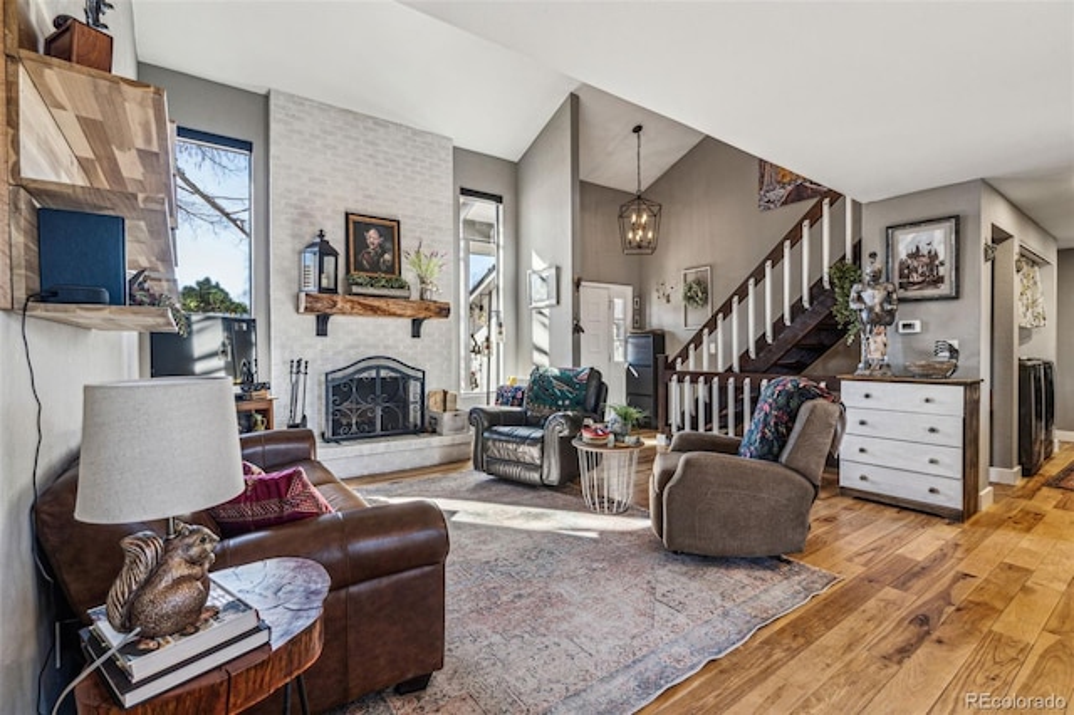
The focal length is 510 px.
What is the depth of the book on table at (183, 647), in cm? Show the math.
Edges: (118, 666), (251, 606)
Physical span ≈ 28.0 cm
Span in the image = √((251 - 118)² + (666 - 606)²) = 146 px
Depth = focal length × physical span / span in the image = 510 × 28.0 / 146 = 97.8 cm
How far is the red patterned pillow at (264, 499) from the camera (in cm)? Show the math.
Edges: (210, 514), (317, 489)
Physical span ≈ 34.4 cm
Span in the image = √((317 - 210)² + (514 - 489)²) = 110 px
Depth = focal length × physical span / span in the image = 510 × 34.4 / 110 = 159.5 cm
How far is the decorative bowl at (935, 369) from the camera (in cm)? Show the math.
Edges: (906, 368), (957, 368)
Physical span ≈ 36.5 cm
Span in the image = 957 - 906 = 51 px
Depth = focal length × physical span / span in the image = 510 × 36.5 / 51 = 365.0 cm
